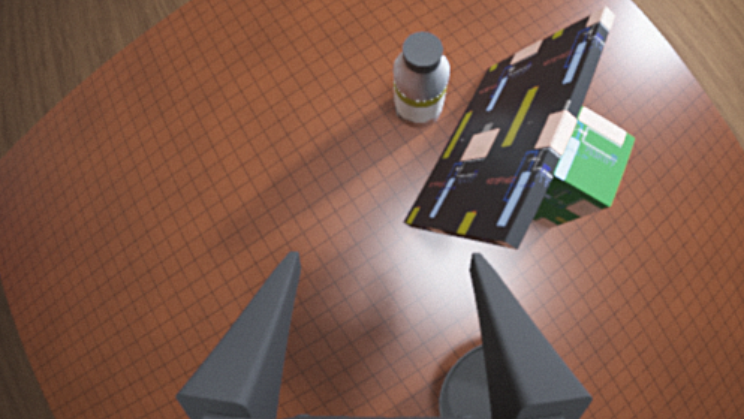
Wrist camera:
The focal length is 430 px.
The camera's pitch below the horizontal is 80 deg.
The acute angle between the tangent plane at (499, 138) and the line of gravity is 21 deg.
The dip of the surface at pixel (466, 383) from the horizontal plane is 0 deg.
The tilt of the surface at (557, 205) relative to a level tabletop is 90 deg.
